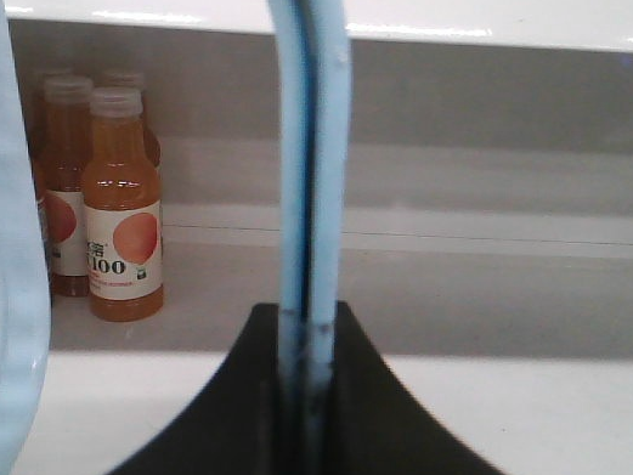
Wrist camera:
### Is point [374, 435] nearer the camera than point [378, 80] is?
Yes.

### In this image, which is closer: point [586, 431] or point [58, 54]? Use a full sentence.
Comparing how far point [586, 431] and point [58, 54] are from the camera, the nearer is point [586, 431].

### How much more distant than point [5, 348] is point [479, 120]? Use a full sentence.
From the camera, point [479, 120] is more distant than point [5, 348] by 15.6 inches.

### Point [318, 165] — depth? Use a full sentence.
The camera depth at point [318, 165] is 3.4 inches.

### Roughly how far is point [586, 431] from point [5, 348] in the actual scene? Use a full sentence.
The vector from point [586, 431] to point [5, 348] has a length of 14.9 inches.

